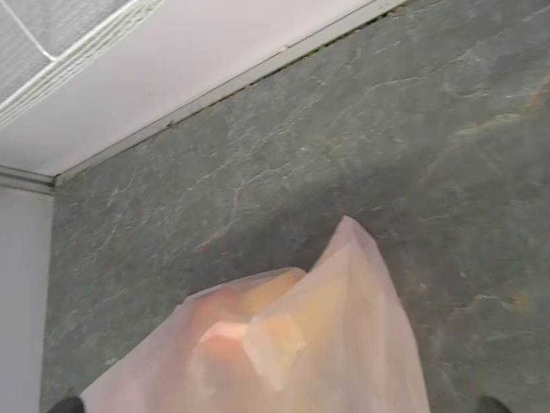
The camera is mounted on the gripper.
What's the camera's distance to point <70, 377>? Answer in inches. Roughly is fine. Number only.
29

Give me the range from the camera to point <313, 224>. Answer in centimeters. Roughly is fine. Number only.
50

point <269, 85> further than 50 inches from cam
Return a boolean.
false

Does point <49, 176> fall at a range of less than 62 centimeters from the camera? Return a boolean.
false

